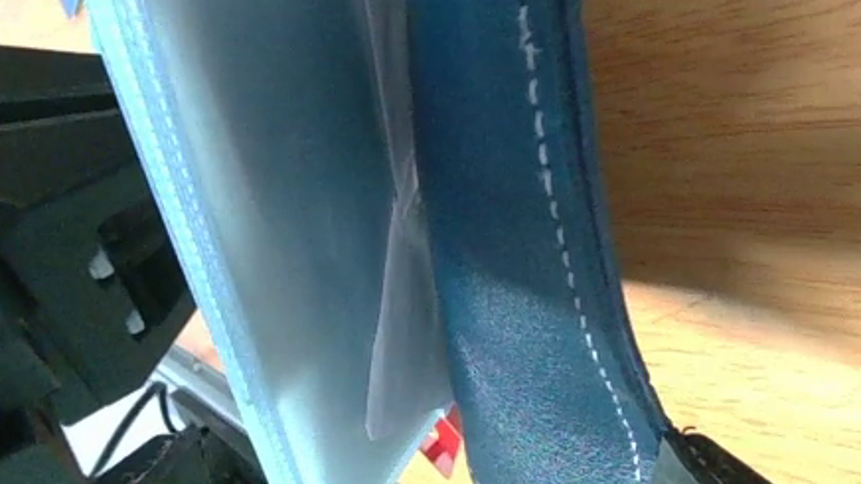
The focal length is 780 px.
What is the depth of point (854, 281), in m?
0.107
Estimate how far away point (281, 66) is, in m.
0.092
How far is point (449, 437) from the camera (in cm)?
24.3
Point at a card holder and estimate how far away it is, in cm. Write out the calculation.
Location: (348, 70)
Opposite edges: (216, 338), (601, 191)
Size in pixels = sqrt((601 - 216)^2 + (338 - 191)^2) = 412 px
Physical size: about 5.1 cm
Distance from the camera = focal length * physical size / size in pixels = 780 * 5.1 / 412 = 9.7 cm
